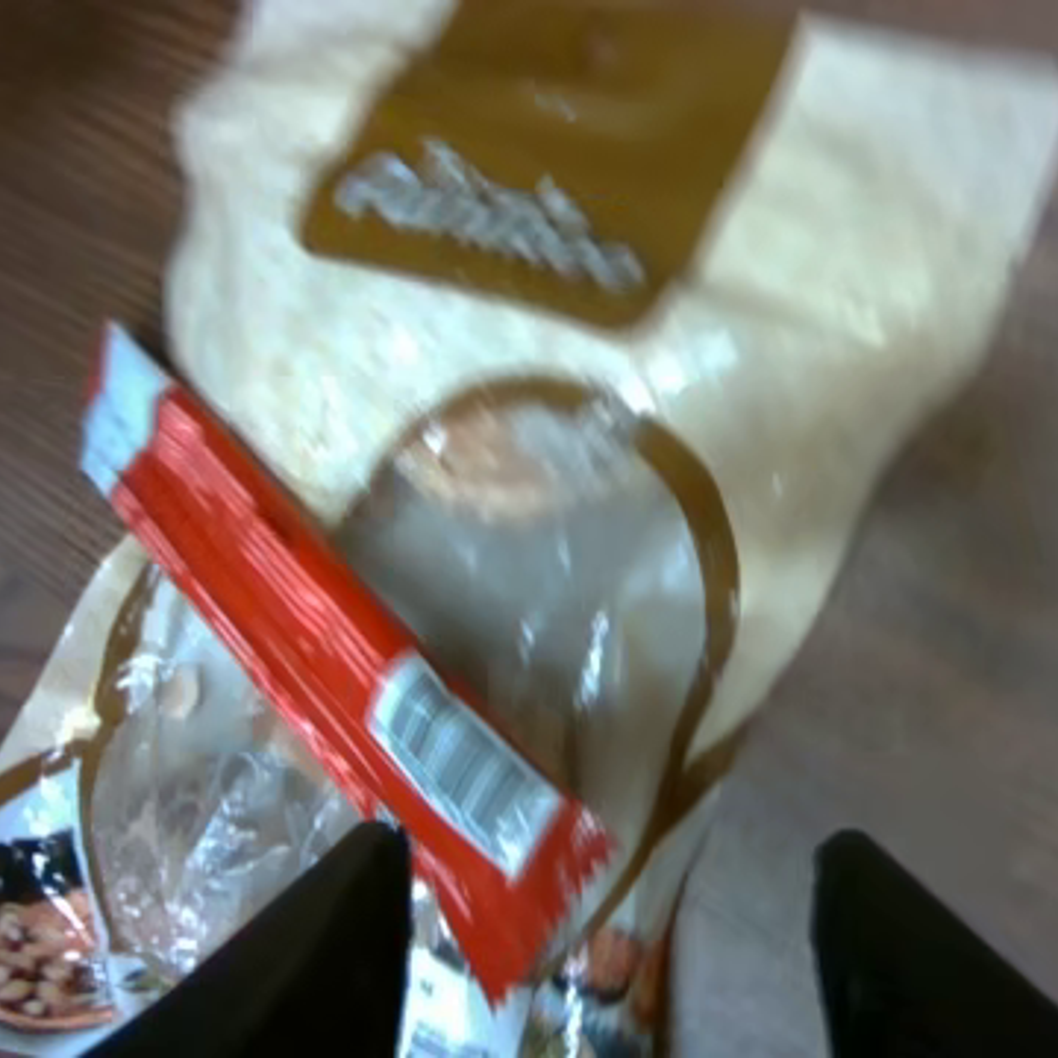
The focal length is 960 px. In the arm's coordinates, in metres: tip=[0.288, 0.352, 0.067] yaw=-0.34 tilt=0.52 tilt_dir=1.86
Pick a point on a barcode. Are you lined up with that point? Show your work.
Barcode: pixel (483, 789)
Spot straight below the gripper: (758, 722)
Error right in the image ~ -0.030 m
Error up in the image ~ -0.002 m
Image right, in the arm's axes = (cos(yaw), sin(yaw)) = (cos(-0.34), sin(-0.34)) = (0.943, -0.333)
Image up, in the arm's axes = (-sin(yaw), cos(yaw)) = (0.333, 0.943)
Move = error right * image right + error up * image up = -0.030 * (0.943, -0.333) + (-0.002) * (0.333, 0.943) = (-0.029, 0.008) m
Goal = tip + move = (0.288, 0.352) + (-0.029, 0.008) = (0.259, 0.360) m
Length of the move = sqrt((-0.029)**2 + 0.008**2) = 0.030 m
Lined up (within 0.02 m)? 0.030 >= 0.02, so no
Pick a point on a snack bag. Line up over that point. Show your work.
Snack bag: pixel (601, 251)
Spot straight below the gripper: (758, 722)
Error right in the image ~ -0.022 m
Error up in the image ~ 0.078 m
Image right, in the arm's axes = (cos(yaw), sin(yaw)) = (cos(-0.34), sin(-0.34)) = (0.943, -0.333)
Image up, in the arm's axes = (-sin(yaw), cos(yaw)) = (0.333, 0.943)
Move = error right * image right + error up * image up = -0.022 * (0.943, -0.333) + 0.078 * (0.333, 0.943) = (0.005, 0.081) m
Goal = tip + move = (0.288, 0.352) + (0.005, 0.081) = (0.293, 0.433) m
Length of the move = sqrt(0.005**2 + 0.081**2) = 0.081 m
Already lined up (within 0.02 m)? 0.081 >= 0.02, so no
